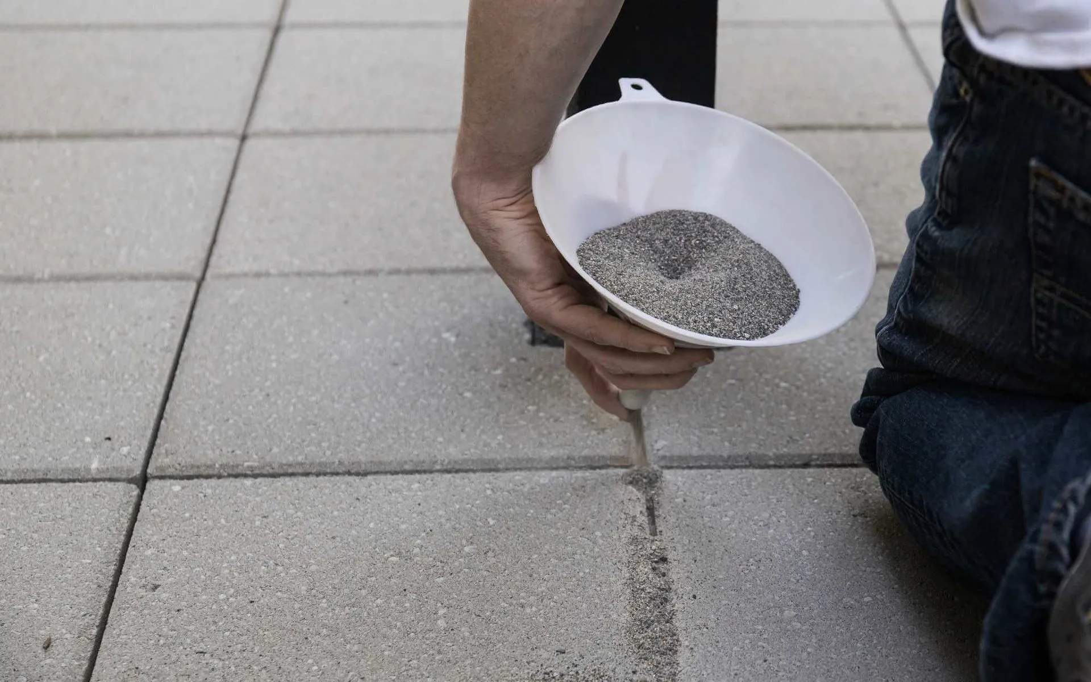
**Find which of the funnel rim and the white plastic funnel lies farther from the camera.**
the white plastic funnel

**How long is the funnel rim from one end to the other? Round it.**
Probably 20 centimetres.

